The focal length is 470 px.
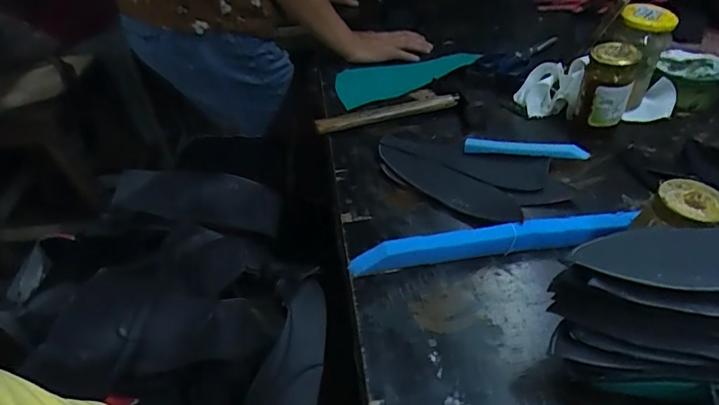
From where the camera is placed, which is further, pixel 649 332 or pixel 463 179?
pixel 463 179

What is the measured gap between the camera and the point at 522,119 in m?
0.648

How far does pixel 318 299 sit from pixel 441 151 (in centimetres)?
24.7

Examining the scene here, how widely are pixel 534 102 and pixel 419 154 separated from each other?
184mm

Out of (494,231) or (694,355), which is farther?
(494,231)

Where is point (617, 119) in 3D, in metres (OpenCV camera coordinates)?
(0.327, -0.105, 0.596)

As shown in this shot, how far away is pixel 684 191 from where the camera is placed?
0.390 meters

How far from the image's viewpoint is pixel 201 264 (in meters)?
0.645

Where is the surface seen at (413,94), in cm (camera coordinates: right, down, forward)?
(8.1, -16.3, 71.1)

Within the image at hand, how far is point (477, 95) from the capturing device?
671mm

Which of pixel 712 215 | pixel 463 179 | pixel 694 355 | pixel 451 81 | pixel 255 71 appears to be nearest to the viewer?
pixel 694 355

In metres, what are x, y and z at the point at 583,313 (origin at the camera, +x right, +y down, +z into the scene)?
(0.163, 0.080, 0.342)

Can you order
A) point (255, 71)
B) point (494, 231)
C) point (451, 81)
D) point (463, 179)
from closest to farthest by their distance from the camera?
point (494, 231)
point (463, 179)
point (451, 81)
point (255, 71)

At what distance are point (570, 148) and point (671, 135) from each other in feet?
0.526

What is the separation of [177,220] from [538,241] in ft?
1.712

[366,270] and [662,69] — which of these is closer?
[366,270]

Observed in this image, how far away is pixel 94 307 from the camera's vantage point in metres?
0.571

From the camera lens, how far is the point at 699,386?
311mm

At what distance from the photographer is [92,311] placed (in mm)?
565

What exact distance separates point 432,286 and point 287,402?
0.176 m

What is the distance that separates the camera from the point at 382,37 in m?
0.750

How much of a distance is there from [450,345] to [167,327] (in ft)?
1.164

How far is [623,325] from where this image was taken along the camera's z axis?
336 millimetres
